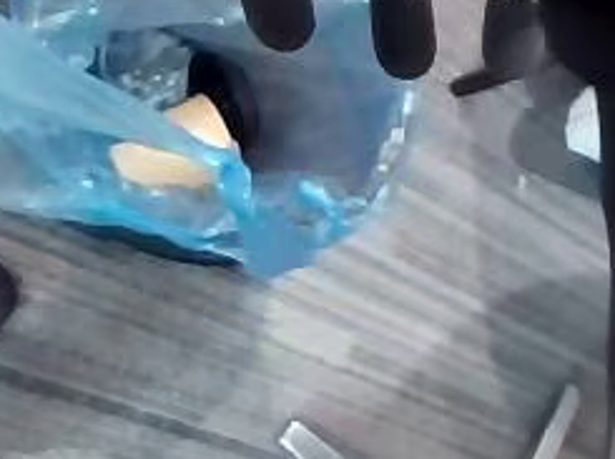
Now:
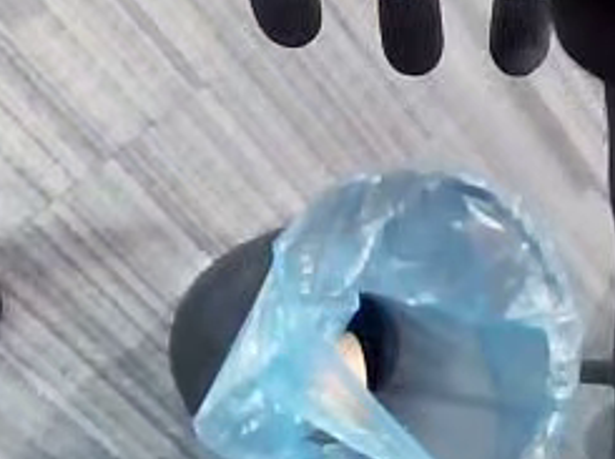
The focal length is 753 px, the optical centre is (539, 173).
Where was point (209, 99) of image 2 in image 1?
out of view
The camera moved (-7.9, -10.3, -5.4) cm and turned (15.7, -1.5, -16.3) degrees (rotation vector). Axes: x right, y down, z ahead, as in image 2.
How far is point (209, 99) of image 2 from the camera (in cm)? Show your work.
Same point in image 1: out of view, so can't triangulate
Estimated depth ~ 63.4 cm
